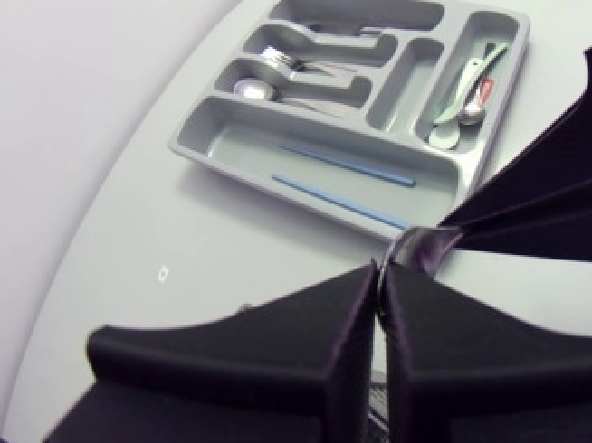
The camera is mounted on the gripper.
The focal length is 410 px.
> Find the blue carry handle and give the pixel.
No blue carry handle in view, so I can't say.
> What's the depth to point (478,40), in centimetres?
Around 39.3 cm
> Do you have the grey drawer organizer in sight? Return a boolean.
True
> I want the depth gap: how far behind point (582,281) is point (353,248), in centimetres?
Around 11.6 cm
